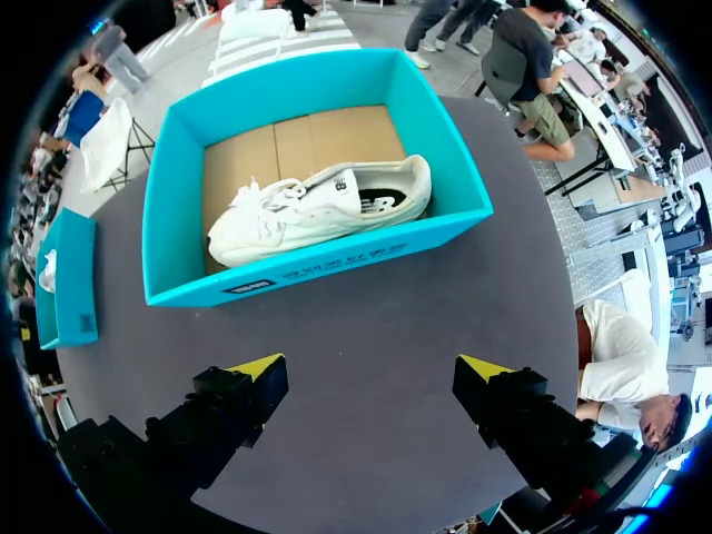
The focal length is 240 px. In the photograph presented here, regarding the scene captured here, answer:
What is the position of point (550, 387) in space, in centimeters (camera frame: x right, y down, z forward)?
(37.7, 24.1, 34.3)

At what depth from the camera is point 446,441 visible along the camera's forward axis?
0.309 meters

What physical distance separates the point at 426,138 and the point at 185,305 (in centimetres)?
38.0

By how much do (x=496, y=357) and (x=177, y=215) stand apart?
0.533 metres

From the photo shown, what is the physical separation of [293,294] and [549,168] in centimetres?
216.9

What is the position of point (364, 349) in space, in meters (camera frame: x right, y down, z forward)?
(-0.010, 0.106, 0.314)

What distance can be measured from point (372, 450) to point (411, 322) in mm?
219

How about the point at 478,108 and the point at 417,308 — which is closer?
the point at 417,308

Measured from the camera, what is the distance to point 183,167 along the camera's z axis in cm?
24.2

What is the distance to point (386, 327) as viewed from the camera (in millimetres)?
322

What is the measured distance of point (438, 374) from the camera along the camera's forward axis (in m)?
0.322

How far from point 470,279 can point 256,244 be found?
1.004 ft

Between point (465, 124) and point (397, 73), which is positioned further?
point (465, 124)

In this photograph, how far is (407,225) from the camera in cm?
19.6

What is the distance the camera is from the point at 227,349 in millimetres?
289

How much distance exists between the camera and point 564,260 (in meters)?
0.385

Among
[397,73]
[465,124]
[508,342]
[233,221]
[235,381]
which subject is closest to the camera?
[235,381]

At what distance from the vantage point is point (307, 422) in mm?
290

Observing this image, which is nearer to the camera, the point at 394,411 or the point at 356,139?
the point at 394,411

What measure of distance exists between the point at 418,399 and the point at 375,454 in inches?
4.71

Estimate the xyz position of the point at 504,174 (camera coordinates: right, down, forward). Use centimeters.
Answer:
(27.0, -20.2, 38.9)

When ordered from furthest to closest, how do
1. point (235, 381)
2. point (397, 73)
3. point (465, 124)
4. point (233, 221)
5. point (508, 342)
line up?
point (465, 124) → point (508, 342) → point (397, 73) → point (233, 221) → point (235, 381)

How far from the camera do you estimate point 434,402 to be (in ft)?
1.035
